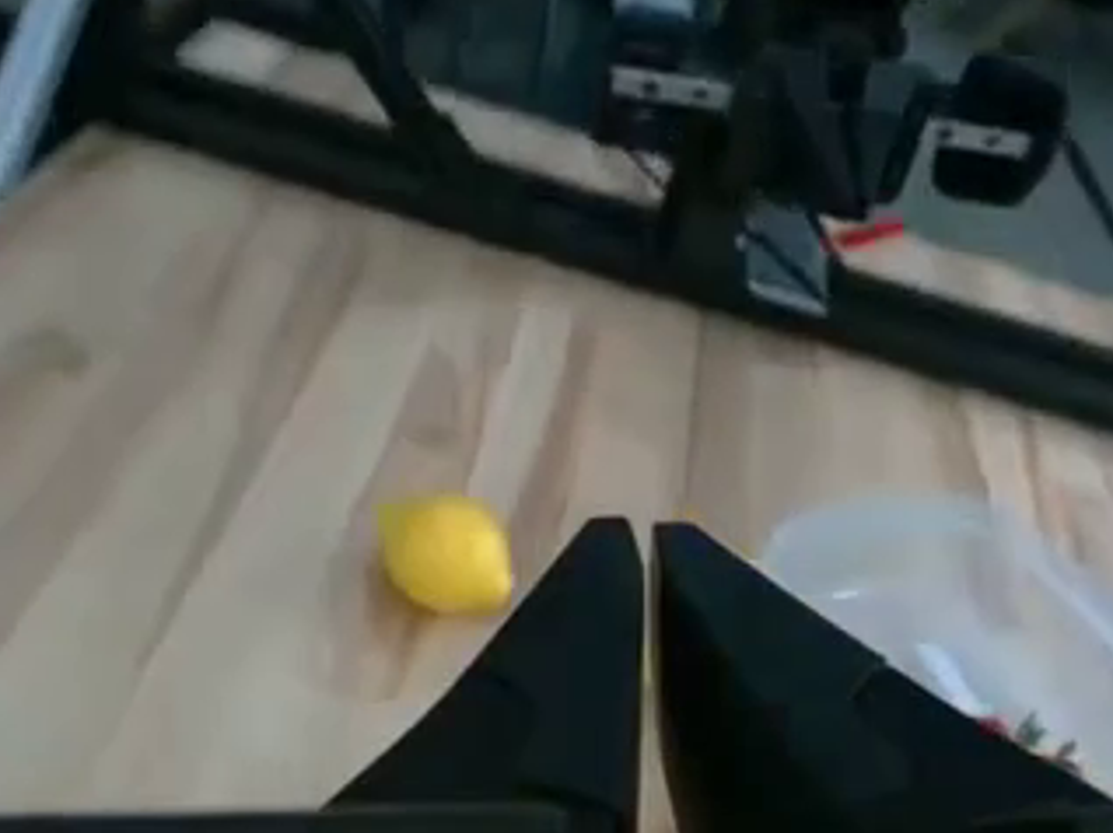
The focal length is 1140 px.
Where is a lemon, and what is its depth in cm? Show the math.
Location: (446, 558)
Edge pixels: (383, 554), (509, 554)
Size in the image = 509 - 383 = 126 px
True size ≈ 4.7 cm
Depth = focal length · true size / size in the image = 1140 · 4.7 / 126 = 42.5 cm
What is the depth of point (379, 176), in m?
0.66
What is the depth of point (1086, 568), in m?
0.57
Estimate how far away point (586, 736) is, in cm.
6.6
